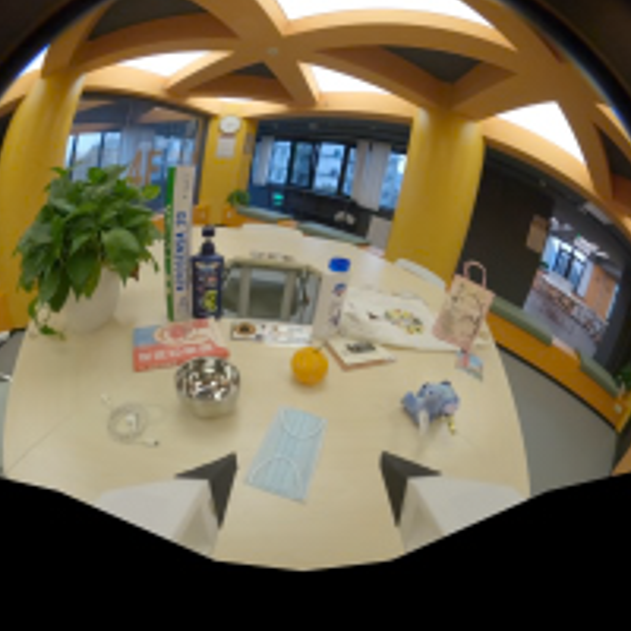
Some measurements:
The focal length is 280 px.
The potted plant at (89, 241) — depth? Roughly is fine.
15 in
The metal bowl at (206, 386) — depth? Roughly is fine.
18 in
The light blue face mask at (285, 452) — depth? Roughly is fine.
15 in
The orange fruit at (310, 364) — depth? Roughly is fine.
20 in
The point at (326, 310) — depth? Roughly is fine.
26 in
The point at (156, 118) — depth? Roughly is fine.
122 in
